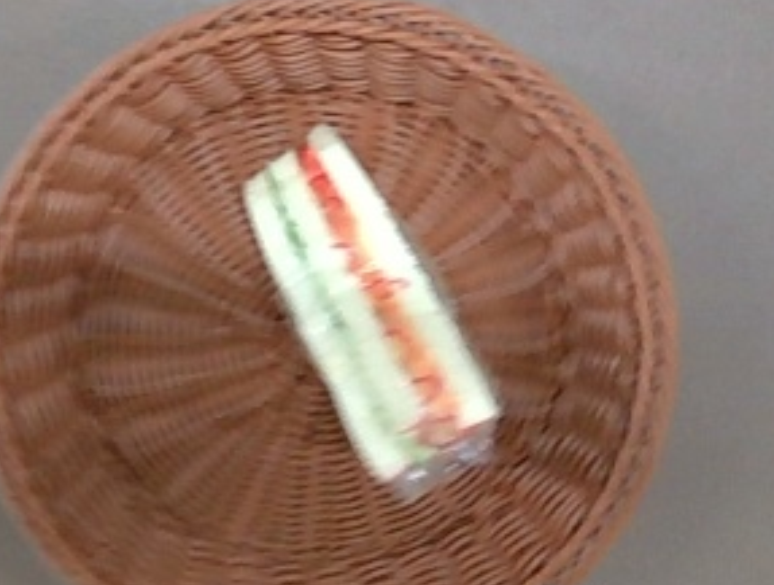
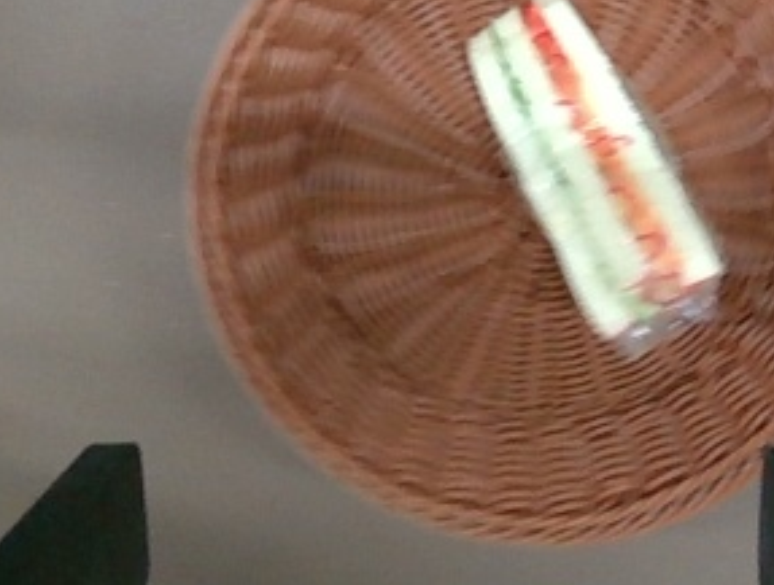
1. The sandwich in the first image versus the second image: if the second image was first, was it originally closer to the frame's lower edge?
No
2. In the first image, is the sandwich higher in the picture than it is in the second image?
No
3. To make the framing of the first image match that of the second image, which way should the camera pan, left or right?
Left
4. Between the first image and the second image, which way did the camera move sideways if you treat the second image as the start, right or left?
Right
